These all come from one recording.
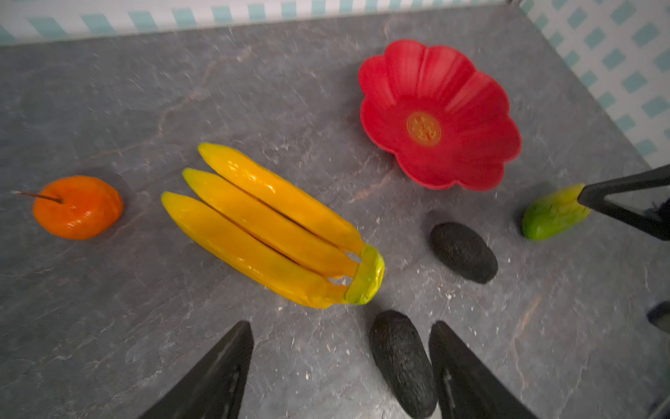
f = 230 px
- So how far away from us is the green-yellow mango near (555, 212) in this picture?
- approximately 32.1 cm
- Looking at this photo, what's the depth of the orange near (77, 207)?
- approximately 22.4 cm
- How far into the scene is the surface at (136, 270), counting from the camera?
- approximately 24.8 cm
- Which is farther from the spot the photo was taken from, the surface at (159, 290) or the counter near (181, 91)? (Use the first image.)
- the counter near (181, 91)
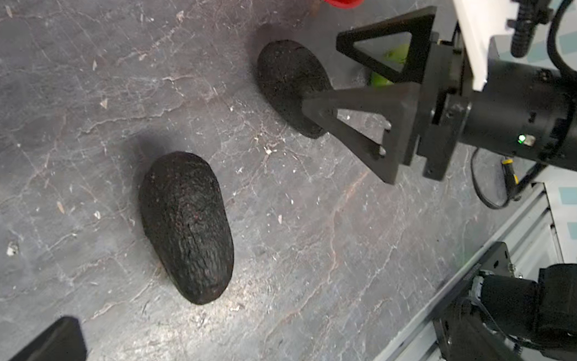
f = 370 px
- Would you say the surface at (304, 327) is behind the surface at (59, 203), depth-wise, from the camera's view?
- yes
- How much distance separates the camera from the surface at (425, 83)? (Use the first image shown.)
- approximately 40.7 cm
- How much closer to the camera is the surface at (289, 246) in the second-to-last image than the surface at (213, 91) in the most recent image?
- 3.9 cm
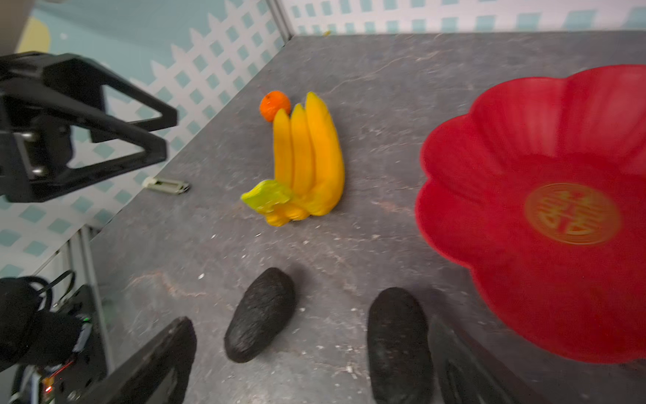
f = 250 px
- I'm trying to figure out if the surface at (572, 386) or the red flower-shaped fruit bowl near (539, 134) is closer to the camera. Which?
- the surface at (572, 386)
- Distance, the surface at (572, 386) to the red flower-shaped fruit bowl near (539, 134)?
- approximately 21.6 cm
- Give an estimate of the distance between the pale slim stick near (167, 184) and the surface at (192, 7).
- approximately 40.7 cm
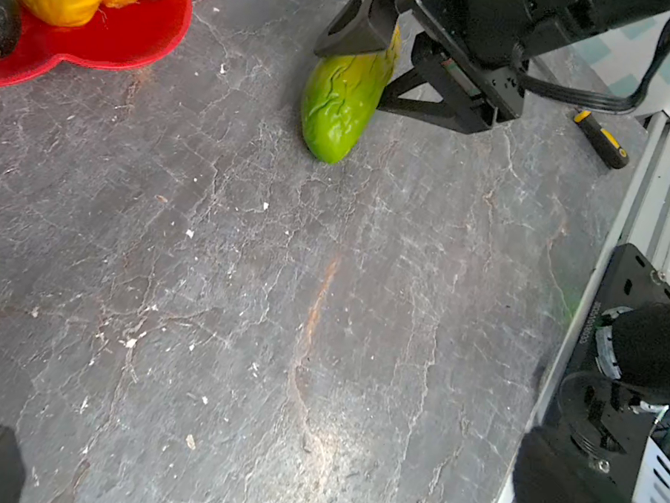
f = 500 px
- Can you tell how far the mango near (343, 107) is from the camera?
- approximately 32.2 cm
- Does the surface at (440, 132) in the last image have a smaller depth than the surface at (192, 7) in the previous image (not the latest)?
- yes
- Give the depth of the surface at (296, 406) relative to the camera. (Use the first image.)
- approximately 23.2 cm
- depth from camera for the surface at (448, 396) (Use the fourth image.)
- approximately 34.6 cm
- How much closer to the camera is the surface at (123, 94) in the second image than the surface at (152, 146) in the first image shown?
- 5.5 cm
